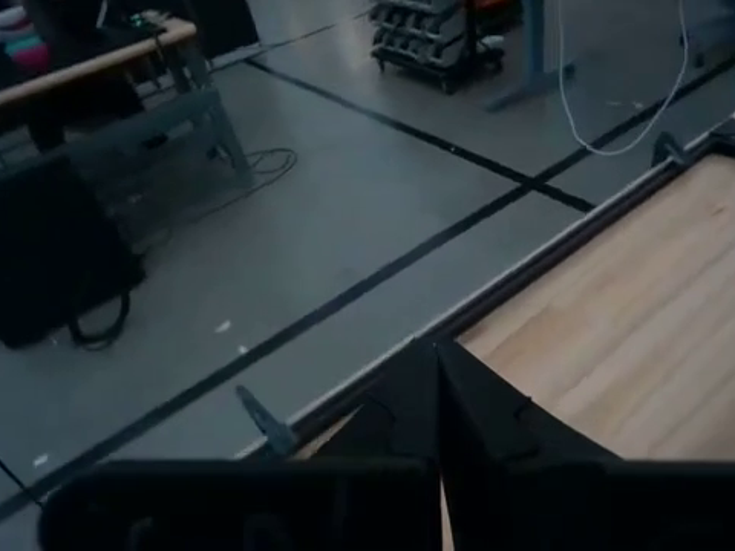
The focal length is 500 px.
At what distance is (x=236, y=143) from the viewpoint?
2.876 meters

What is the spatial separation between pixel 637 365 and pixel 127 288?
7.626 feet

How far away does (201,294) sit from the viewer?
224.3cm

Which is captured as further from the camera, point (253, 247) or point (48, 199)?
point (253, 247)

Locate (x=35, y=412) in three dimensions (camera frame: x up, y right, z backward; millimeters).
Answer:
(-511, -1231, -1890)

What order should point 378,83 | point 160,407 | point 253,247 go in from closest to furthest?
1. point 160,407
2. point 253,247
3. point 378,83

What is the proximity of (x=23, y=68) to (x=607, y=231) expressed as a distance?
8.448 feet

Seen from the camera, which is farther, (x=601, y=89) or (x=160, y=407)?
(x=601, y=89)

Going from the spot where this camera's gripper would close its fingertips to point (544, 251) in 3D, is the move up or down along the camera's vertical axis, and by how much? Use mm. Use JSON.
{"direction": "up", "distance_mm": 51}

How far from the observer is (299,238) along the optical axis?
2.445 meters

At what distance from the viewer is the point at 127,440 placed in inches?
67.17

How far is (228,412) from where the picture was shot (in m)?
1.709

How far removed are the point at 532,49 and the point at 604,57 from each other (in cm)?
70.2

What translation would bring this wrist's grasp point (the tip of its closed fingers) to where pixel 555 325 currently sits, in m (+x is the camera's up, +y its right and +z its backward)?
(-0.037, 0.199, -0.446)

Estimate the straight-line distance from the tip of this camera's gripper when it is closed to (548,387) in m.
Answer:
0.431

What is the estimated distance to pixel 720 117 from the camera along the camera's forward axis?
2571mm

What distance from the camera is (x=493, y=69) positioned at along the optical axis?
12.022ft

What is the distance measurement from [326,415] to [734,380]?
40.2cm

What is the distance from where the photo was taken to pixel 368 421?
6.8cm

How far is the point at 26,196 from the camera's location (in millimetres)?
1966

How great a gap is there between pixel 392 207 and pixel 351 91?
174.2 centimetres

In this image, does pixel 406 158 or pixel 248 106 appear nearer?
pixel 406 158

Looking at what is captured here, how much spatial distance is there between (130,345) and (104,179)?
144.9 cm

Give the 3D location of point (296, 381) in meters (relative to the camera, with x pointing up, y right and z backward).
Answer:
(-0.375, -0.248, -1.757)

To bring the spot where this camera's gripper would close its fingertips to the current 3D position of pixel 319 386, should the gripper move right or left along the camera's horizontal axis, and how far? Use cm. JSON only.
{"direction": "left", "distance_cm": 18.0}

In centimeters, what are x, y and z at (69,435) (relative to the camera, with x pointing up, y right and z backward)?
(-56.1, -104.0, -177.2)

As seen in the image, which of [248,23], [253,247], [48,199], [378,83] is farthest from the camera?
[248,23]
